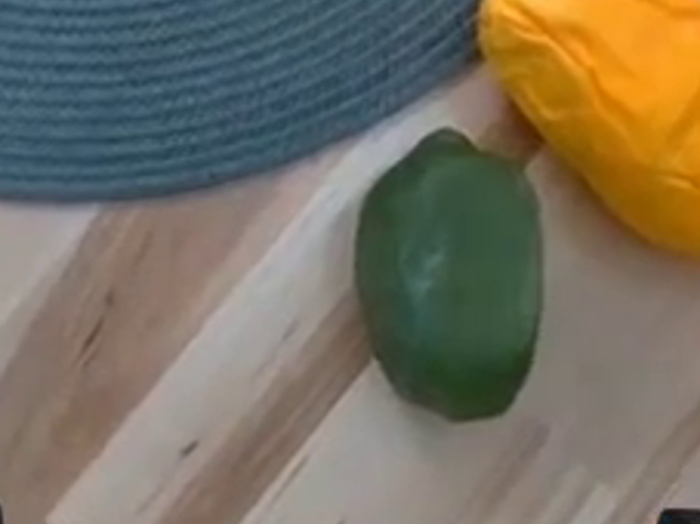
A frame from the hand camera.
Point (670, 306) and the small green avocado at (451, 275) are ten centimetres apart.
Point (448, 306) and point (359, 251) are four centimetres apart.
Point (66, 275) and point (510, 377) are thirteen centimetres apart.
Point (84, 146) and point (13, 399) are seven centimetres apart.
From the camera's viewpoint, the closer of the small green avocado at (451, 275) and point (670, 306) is the small green avocado at (451, 275).
